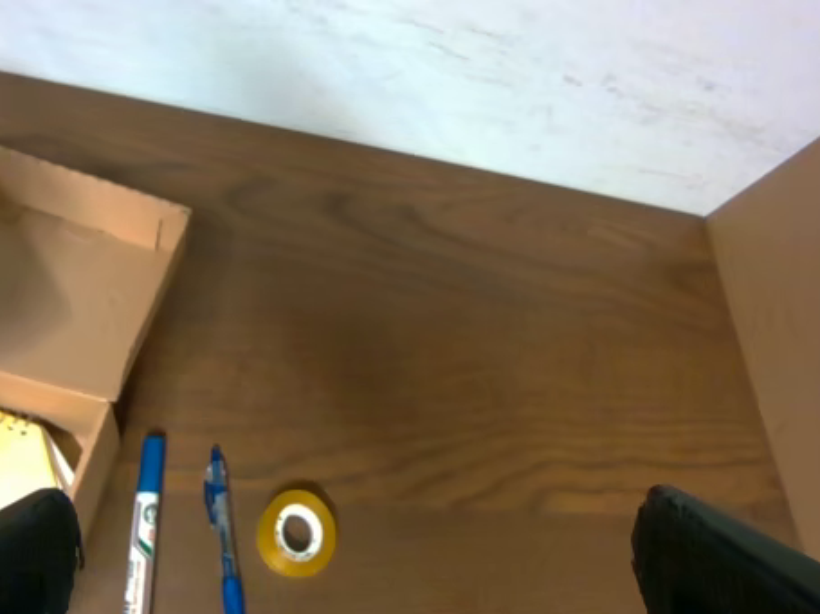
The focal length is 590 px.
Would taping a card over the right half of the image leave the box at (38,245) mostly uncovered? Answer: yes
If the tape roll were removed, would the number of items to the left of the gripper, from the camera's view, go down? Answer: yes
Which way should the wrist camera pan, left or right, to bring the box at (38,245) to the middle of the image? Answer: left
